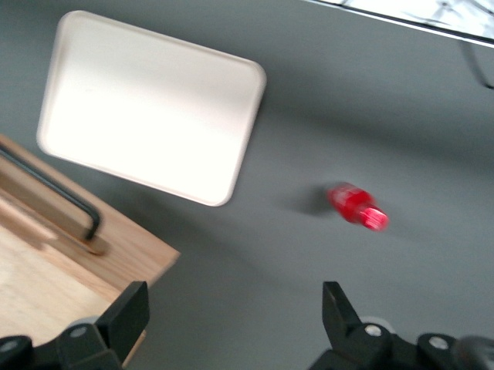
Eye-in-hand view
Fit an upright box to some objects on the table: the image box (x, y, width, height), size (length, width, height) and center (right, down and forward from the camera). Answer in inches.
- red bottle: [327, 183, 61, 48], [1.9, 1.8, 6.8], [6.4, 1.0, 18.1] in

